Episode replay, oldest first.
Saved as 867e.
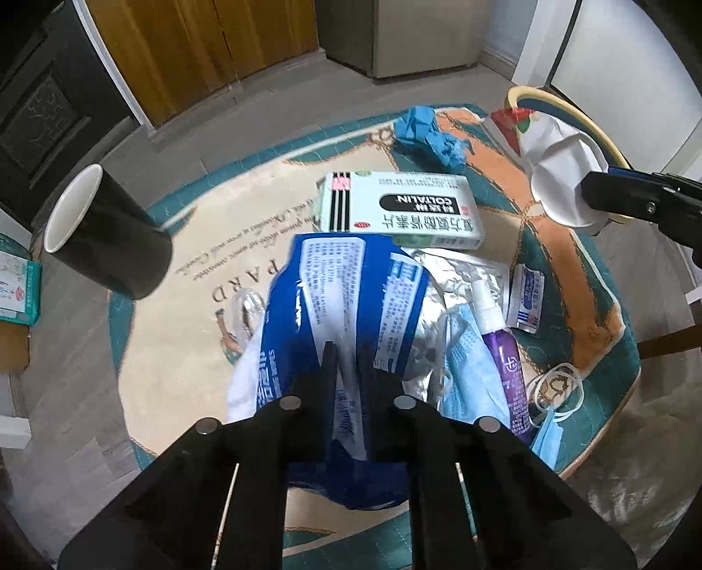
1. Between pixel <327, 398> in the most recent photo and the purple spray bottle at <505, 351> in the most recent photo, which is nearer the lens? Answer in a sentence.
Checking the purple spray bottle at <505, 351> in the most recent photo against pixel <327, 398> in the most recent photo, the one with less depth is pixel <327, 398> in the most recent photo.
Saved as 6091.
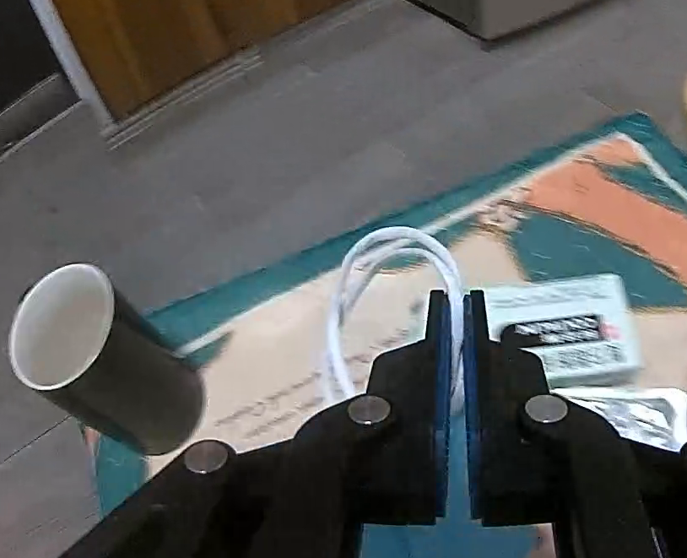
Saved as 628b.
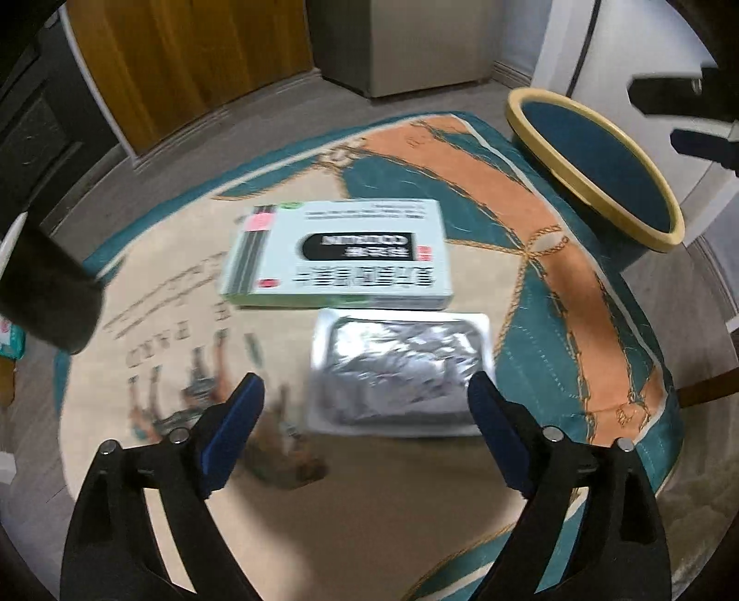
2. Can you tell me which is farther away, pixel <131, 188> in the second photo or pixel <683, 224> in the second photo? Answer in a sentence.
Seen from the camera, of pixel <131, 188> in the second photo and pixel <683, 224> in the second photo the further one is pixel <131, 188> in the second photo.
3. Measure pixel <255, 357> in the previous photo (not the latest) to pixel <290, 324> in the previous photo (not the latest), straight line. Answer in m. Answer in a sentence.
From pixel <255, 357> in the previous photo (not the latest) to pixel <290, 324> in the previous photo (not the latest) it is 0.034 m.
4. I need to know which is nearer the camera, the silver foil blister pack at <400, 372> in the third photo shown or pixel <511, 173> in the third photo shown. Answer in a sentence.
Measured from the camera, the closer of the silver foil blister pack at <400, 372> in the third photo shown and pixel <511, 173> in the third photo shown is the silver foil blister pack at <400, 372> in the third photo shown.
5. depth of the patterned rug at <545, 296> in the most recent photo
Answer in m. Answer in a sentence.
Seen from the camera, the patterned rug at <545, 296> in the most recent photo lies at a depth of 0.158 m.
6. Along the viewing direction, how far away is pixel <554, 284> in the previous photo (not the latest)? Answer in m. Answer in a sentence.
Relative to the camera, pixel <554, 284> in the previous photo (not the latest) sits at a depth of 0.308 m.
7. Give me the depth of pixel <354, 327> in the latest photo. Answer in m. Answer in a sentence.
Pixel <354, 327> in the latest photo lies at roughly 0.151 m from the camera.
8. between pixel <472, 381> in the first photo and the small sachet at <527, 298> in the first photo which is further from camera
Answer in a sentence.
Between pixel <472, 381> in the first photo and the small sachet at <527, 298> in the first photo, the more distant from the lens is the small sachet at <527, 298> in the first photo.
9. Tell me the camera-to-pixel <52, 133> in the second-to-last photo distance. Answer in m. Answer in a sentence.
From where the picture was taken, pixel <52, 133> in the second-to-last photo is about 1.055 m away.
